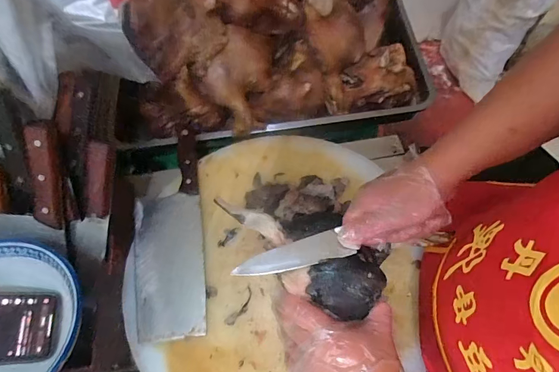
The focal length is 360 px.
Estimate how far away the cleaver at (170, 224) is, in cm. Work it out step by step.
Opposite edges: (183, 129), (194, 337)
Physical size ≈ 31.2 cm
Apparent size = √((194 - 183)² + (337 - 129)²) = 208 px
Distance = focal length × physical size / apparent size = 360 × 31.2 / 208 = 54.0 cm
